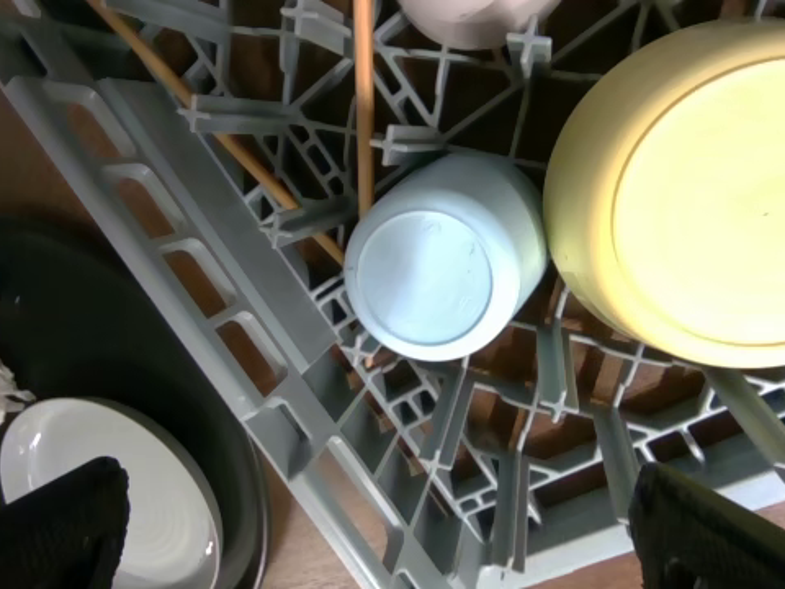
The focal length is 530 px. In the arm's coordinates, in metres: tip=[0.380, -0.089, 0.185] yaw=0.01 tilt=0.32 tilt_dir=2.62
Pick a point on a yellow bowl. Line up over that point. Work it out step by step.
Yellow bowl: pixel (743, 182)
Going straight down, the gripper lands at: (447, 334)
Offset right in the image ≈ 0.080 m
Offset up in the image ≈ 0.049 m
Image right, in the arm's axes = (cos(yaw), sin(yaw)) = (cos(0.01), sin(0.01)) = (1.000, 0.010)
Image up, in the arm's axes = (-sin(yaw), cos(yaw)) = (-0.010, 1.000)
Move = offset right * image right + offset up * image up = 0.080 * (1.000, 0.010) + 0.049 * (-0.010, 1.000) = (0.080, 0.050) m
Target = tip + move = (0.380, -0.089) + (0.080, 0.050) = (0.460, -0.039) m
Length of the move = sqrt(0.080^2 + 0.050^2) = 0.094 m
Lined up before the move (within 0.02 m)? 0.094 >= 0.02, so no
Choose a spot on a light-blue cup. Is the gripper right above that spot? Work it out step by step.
Light-blue cup: pixel (439, 270)
Going straight down, the gripper lands at: (447, 334)
Offset right in the image ≈ -0.004 m
Offset up in the image ≈ 0.020 m
Image right, in the arm's axes = (cos(yaw), sin(yaw)) = (cos(0.01), sin(0.01)) = (1.000, 0.010)
Image up, in the arm's axes = (-sin(yaw), cos(yaw)) = (-0.010, 1.000)
Move = offset right * image right + offset up * image up = -0.004 * (1.000, 0.010) + 0.020 * (-0.010, 1.000) = (-0.004, 0.020) m
Target = tip + move = (0.380, -0.089) + (-0.004, 0.020) = (0.376, -0.069) m
Length of the move = sqrt((-0.004)^2 + 0.020^2) = 0.02040 m
Lined up (within 0.02 m)? 0.02040 >= 0.02, so no
